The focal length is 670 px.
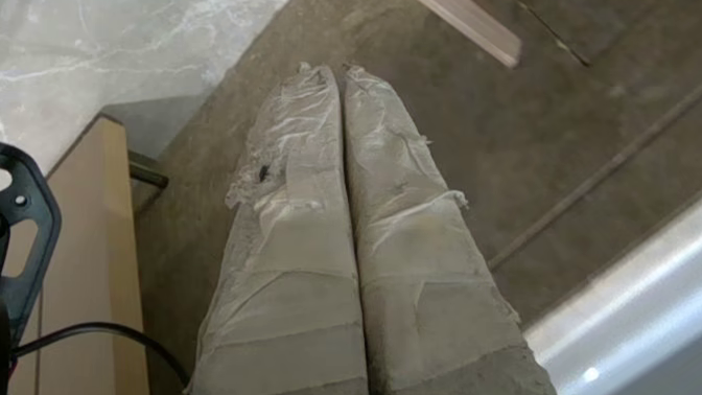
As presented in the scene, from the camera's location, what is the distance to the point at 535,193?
0.49m

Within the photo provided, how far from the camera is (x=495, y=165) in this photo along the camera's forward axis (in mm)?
523

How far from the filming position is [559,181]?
47.6cm

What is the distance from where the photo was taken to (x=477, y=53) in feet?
1.88

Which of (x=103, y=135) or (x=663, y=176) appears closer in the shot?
(x=663, y=176)

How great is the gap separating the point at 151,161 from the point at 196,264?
0.26m

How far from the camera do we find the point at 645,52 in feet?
1.51

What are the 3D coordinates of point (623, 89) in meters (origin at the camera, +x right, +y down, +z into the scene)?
(0.179, -0.073, 0.462)

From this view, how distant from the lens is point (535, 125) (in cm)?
50.4

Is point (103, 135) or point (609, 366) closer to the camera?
point (609, 366)

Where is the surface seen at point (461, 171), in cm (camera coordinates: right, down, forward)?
(8.6, -2.1, 54.9)

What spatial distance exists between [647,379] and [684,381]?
1.04 inches

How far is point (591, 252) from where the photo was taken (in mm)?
445

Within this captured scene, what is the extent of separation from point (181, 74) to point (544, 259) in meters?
0.61

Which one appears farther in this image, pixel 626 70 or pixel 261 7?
pixel 261 7

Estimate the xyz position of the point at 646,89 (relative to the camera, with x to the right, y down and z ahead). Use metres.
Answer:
(0.188, -0.070, 0.450)

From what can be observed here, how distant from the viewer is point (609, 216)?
443 millimetres

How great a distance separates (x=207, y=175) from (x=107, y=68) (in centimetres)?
20.7

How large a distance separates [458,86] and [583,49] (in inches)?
4.42

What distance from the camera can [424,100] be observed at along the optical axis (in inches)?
23.83

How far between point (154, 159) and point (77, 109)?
136mm
